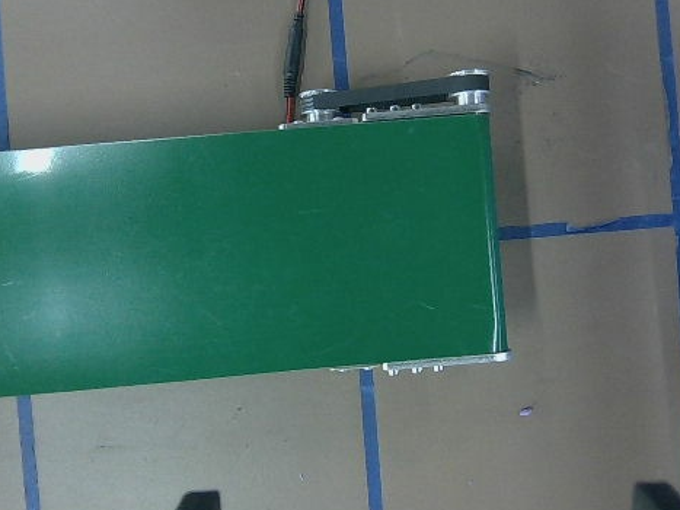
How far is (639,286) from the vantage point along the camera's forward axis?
18.84 inches

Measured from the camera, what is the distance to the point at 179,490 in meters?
0.489

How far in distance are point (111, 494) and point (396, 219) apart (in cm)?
28.6

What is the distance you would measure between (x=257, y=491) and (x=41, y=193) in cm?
25.0

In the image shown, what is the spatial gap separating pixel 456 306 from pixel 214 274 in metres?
0.150

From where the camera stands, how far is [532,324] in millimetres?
481

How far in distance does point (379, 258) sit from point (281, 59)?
169 mm

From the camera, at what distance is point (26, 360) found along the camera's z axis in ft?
1.373

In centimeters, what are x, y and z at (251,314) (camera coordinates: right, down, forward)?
(-5.4, 3.6, 41.7)

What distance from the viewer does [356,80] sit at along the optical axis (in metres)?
0.479

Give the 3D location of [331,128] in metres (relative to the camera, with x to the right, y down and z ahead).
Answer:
(-0.005, -0.077, 0.414)

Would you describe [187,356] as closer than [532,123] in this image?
Yes

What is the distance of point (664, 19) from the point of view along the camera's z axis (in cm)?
47.3

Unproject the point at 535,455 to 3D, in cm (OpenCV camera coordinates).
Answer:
(14.2, 14.5, 48.3)

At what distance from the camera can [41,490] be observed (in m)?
0.492

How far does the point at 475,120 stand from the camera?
0.412 m

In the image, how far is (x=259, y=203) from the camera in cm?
41.6

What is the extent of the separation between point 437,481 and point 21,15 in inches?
17.48

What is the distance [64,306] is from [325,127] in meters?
0.192

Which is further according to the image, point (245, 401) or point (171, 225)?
point (245, 401)
